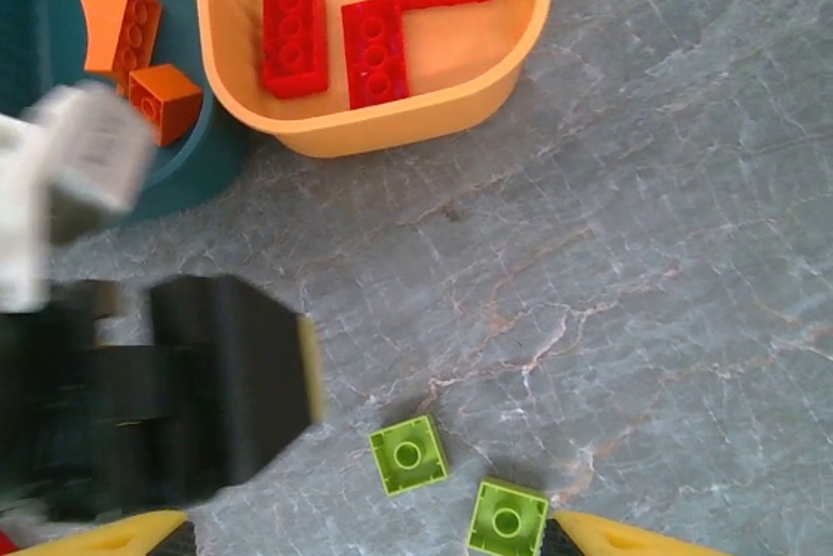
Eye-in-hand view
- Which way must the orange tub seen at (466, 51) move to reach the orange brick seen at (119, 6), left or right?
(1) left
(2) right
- (1)
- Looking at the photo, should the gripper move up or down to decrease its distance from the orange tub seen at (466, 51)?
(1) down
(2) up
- (2)
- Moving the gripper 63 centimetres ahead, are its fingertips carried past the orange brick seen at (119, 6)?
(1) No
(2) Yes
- (2)
